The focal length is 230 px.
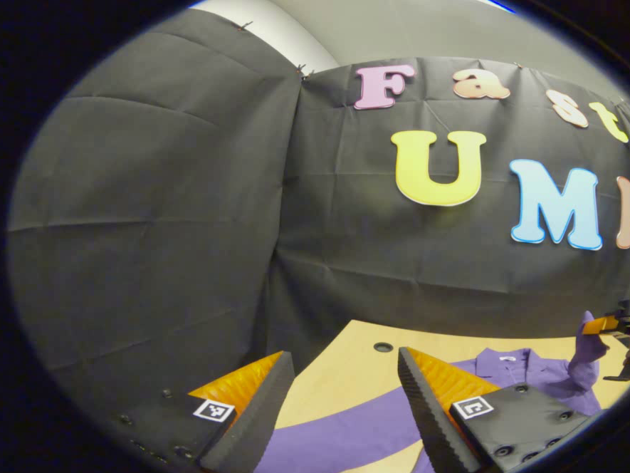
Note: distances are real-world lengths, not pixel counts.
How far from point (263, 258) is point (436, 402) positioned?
40.81 inches

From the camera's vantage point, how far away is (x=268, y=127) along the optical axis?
102.5cm

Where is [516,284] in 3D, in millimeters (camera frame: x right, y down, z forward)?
(672, 175, 527)

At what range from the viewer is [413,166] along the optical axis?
31.09 inches

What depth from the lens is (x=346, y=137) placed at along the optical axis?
95.8cm

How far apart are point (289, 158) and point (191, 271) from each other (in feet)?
2.572

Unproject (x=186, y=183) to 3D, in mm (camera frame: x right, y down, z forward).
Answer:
(-451, -212, 683)

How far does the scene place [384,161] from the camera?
33.45 inches

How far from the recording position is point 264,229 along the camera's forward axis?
1066 millimetres

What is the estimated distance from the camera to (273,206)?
1.115m

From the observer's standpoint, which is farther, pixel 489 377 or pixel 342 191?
pixel 342 191

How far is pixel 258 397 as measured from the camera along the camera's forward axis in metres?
0.082

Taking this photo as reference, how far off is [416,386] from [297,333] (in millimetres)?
1064

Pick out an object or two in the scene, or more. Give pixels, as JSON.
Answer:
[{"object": "cuff", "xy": [583, 347]}]

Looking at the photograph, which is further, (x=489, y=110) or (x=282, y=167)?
(x=282, y=167)

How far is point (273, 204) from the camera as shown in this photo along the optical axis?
111.5 cm

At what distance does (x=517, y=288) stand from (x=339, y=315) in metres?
0.716

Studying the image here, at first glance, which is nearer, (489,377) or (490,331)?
(489,377)
